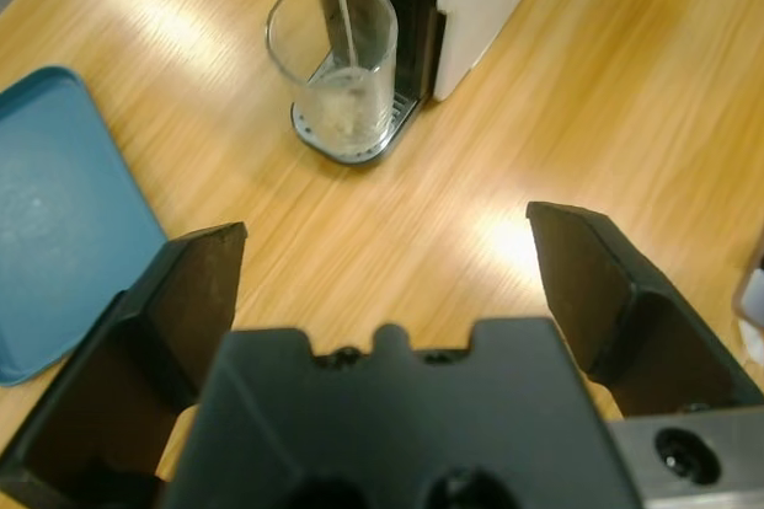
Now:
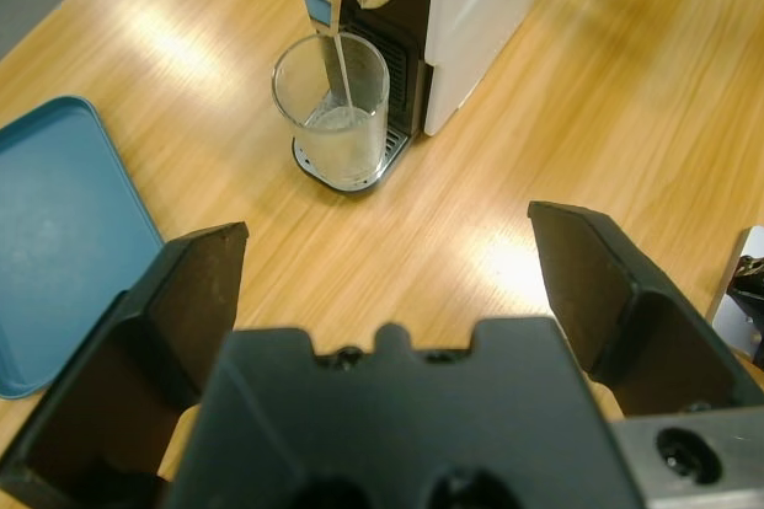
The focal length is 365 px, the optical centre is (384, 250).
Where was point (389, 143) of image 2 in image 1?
[396, 108]
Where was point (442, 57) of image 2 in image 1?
[457, 1]
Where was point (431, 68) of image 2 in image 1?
[443, 16]
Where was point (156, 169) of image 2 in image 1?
[148, 141]
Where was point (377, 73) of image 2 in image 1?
[383, 21]
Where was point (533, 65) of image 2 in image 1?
[552, 22]
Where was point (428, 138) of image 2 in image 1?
[438, 103]
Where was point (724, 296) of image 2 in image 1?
[755, 271]
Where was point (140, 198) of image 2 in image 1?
[132, 173]
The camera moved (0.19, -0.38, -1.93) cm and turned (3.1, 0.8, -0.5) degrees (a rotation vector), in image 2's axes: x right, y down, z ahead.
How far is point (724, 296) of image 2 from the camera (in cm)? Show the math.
Same point in image 1: (755, 271)
Lens distortion: too large to triangulate
Depth by eye ≈ 28.9 cm
